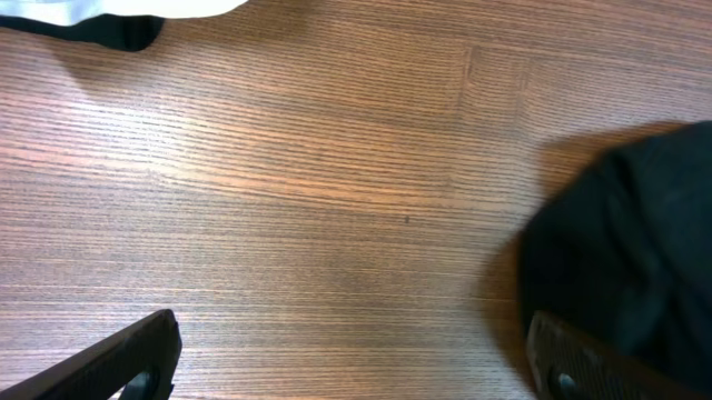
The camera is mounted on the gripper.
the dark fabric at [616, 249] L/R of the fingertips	right
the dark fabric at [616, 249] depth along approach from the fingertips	11.6 cm
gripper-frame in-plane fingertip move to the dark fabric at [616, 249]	16.2 cm right, then 5.3 cm down
